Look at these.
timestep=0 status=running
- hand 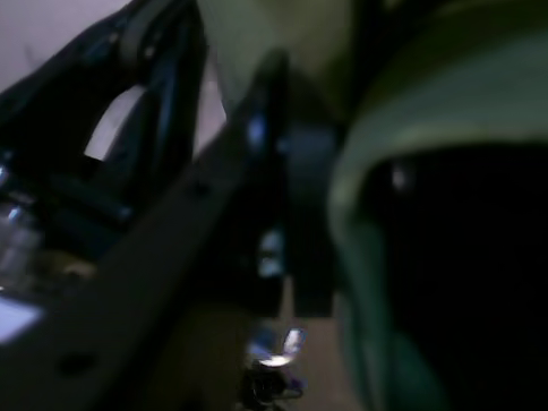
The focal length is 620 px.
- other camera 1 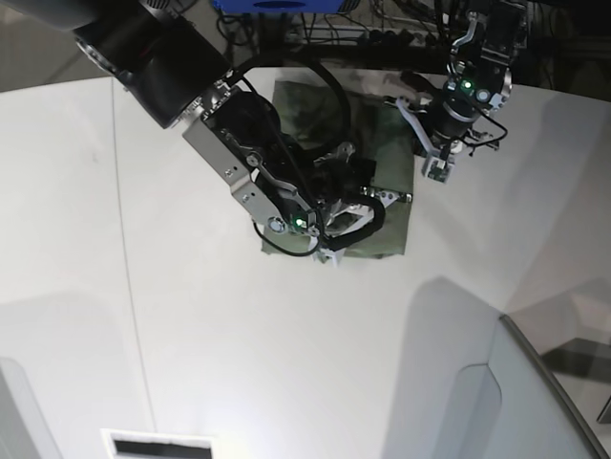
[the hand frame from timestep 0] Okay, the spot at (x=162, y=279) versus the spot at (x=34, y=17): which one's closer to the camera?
Of the two, the spot at (x=162, y=279) and the spot at (x=34, y=17), the one nearest the camera is the spot at (x=162, y=279).
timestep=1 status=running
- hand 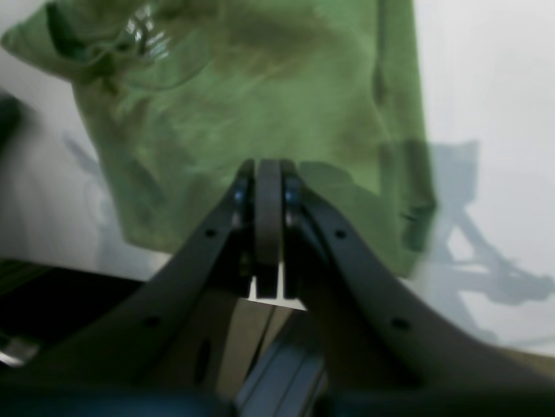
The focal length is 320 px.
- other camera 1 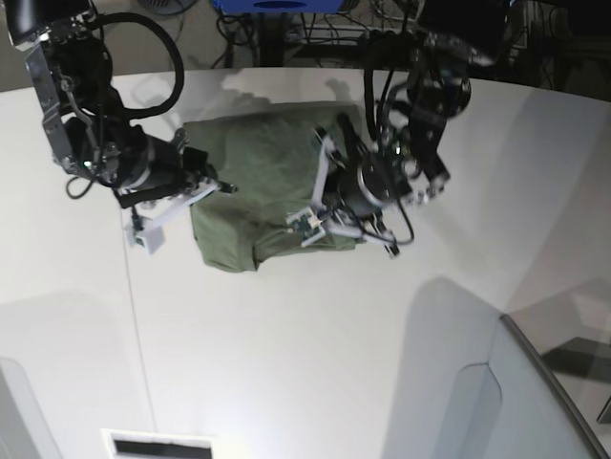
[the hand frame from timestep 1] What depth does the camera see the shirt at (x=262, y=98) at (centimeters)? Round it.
The z-distance from the camera to the shirt at (x=262, y=98) is 20 centimetres.
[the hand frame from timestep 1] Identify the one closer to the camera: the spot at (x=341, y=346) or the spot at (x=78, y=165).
Checking the spot at (x=341, y=346) against the spot at (x=78, y=165), the one with less depth is the spot at (x=341, y=346).
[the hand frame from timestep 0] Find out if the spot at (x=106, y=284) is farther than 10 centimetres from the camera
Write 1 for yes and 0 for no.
0
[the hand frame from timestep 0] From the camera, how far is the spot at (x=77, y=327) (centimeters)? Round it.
Seen from the camera, the spot at (x=77, y=327) lies at a depth of 7 centimetres.
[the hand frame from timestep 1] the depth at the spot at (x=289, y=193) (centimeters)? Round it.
The estimated depth of the spot at (x=289, y=193) from the camera is 10 centimetres.
